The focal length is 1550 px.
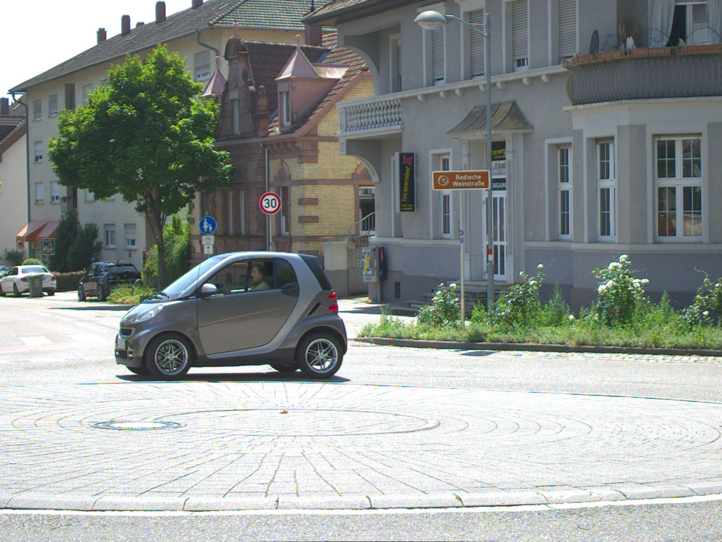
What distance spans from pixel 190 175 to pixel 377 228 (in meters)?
7.01

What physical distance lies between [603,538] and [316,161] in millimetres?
44515

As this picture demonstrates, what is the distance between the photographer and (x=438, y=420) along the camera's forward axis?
1346cm

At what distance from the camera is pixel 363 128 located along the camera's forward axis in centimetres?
4512

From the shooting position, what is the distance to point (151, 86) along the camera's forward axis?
54.2 m

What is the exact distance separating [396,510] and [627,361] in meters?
14.7

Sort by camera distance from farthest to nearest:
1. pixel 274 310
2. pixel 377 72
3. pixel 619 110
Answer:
1. pixel 377 72
2. pixel 619 110
3. pixel 274 310

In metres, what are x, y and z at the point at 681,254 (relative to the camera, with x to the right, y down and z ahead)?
(6.49, -0.34, 31.30)

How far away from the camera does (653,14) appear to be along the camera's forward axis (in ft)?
108

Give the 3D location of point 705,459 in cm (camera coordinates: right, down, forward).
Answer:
(241, 130, 1079)

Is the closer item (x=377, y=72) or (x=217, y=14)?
(x=377, y=72)

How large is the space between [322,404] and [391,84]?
3151 centimetres

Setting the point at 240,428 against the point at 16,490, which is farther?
the point at 240,428

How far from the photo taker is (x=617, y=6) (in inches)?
1314

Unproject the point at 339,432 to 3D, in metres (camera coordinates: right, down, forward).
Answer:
(-0.17, 1.28, 12.27)

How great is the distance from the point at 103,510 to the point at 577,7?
28609mm

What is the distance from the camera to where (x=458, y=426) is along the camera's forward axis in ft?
42.7

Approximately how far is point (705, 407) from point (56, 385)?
7210 mm

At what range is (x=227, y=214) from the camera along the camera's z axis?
169ft

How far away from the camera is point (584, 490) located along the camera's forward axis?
8.90 m

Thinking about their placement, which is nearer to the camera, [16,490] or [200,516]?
[200,516]

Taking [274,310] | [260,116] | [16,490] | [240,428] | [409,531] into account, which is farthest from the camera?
[260,116]

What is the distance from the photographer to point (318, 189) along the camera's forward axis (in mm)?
51803
